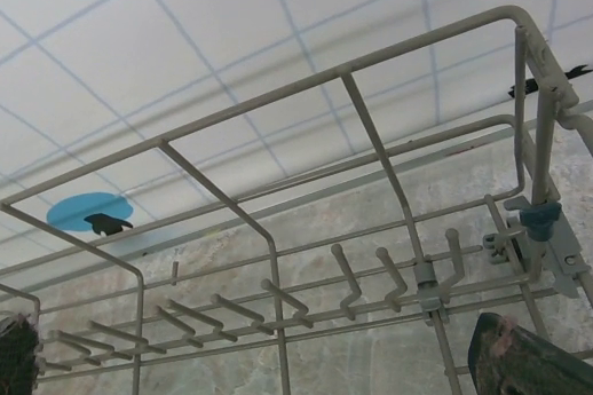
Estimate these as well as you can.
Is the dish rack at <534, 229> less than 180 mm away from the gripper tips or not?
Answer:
yes
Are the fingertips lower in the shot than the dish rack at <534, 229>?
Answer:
yes
